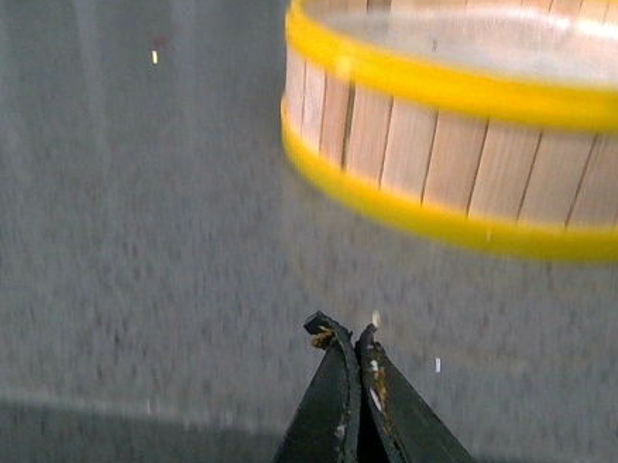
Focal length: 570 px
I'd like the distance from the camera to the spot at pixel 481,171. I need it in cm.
20.3

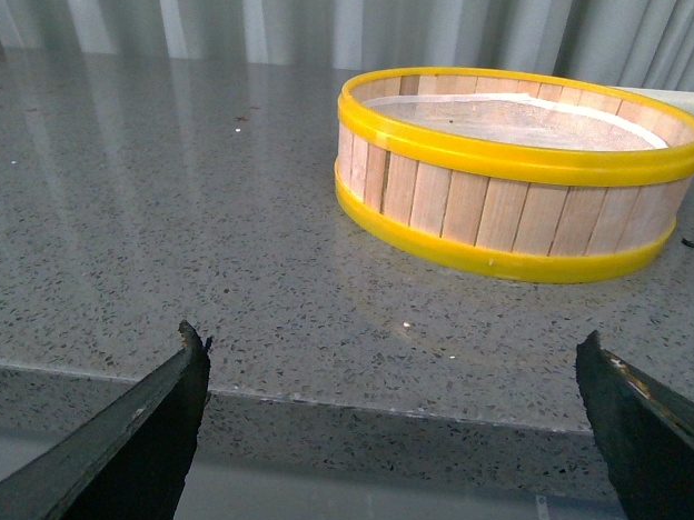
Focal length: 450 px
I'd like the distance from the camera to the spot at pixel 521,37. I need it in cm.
69.0

